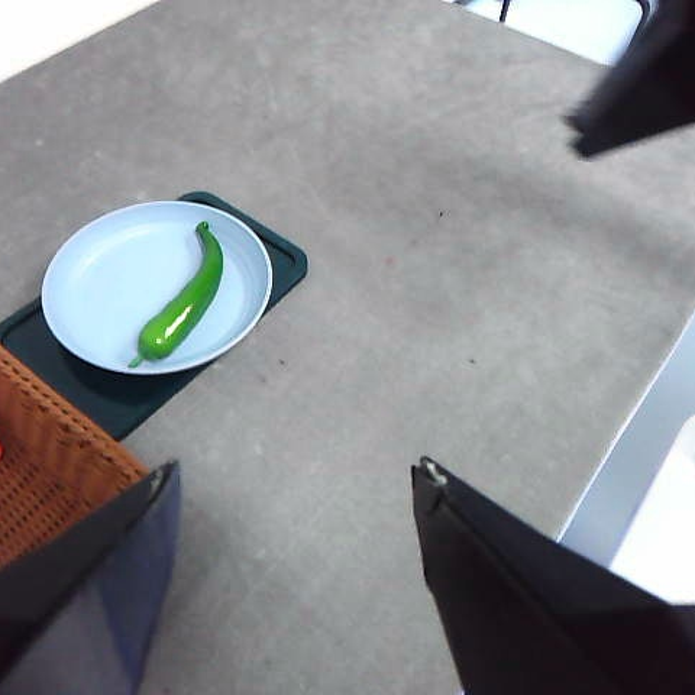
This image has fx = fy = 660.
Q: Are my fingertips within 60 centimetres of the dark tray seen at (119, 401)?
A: Yes
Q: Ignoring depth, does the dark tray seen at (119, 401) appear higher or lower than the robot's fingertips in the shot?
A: Higher
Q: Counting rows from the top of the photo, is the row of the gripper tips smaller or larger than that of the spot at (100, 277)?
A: Larger
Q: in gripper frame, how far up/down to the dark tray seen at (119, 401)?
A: Down by 15.7 centimetres
